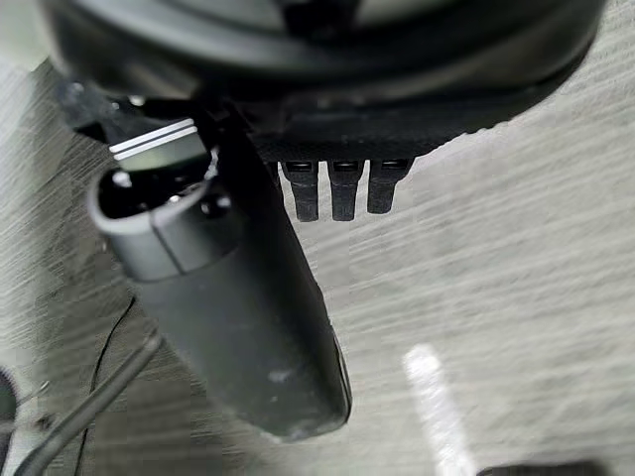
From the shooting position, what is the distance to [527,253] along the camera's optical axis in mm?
501

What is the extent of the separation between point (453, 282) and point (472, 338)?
0.101 meters

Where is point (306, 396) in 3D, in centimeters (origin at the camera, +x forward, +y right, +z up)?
(6.8, -0.3, -3.5)

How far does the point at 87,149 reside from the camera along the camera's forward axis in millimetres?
1042

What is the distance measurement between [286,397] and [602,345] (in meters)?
0.587

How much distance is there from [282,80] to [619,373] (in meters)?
0.630

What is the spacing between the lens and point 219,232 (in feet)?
0.150

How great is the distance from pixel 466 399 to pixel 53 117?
1.654 metres

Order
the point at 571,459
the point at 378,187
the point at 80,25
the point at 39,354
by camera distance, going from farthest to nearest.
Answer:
the point at 39,354, the point at 571,459, the point at 378,187, the point at 80,25

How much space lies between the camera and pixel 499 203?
52.8 centimetres

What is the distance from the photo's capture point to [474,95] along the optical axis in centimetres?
5.0

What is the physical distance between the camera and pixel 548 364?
471mm

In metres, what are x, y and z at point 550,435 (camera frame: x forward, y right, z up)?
(0.458, 0.357, -0.302)

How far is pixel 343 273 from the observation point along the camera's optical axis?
0.640m

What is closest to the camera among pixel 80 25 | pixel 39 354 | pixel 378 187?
pixel 80 25

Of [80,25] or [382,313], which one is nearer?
[80,25]

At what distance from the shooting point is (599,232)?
18.20 inches

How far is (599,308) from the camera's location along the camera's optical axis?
0.451 m

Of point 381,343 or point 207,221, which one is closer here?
point 207,221

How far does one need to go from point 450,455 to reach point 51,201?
4.746 feet

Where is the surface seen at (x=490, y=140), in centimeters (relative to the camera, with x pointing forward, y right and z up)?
(54.7, 31.0, 18.6)

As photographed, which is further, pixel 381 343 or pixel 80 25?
pixel 381 343

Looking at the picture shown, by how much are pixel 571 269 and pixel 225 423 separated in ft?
2.545
